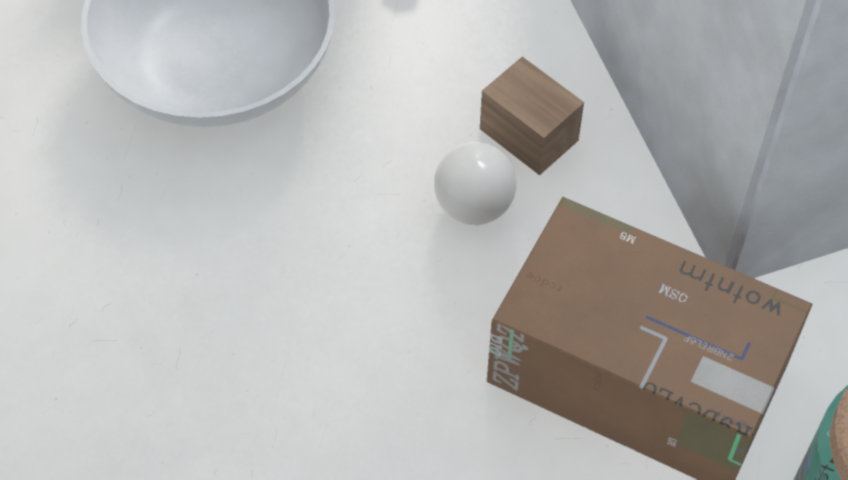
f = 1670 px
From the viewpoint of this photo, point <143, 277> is 85.2 cm away.
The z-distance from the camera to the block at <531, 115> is 86.5 cm.
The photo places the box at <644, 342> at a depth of 76.1 cm.
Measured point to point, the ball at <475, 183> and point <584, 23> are 15.2 cm apart.
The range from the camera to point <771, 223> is 80.9 cm.
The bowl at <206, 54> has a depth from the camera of 92.3 cm.
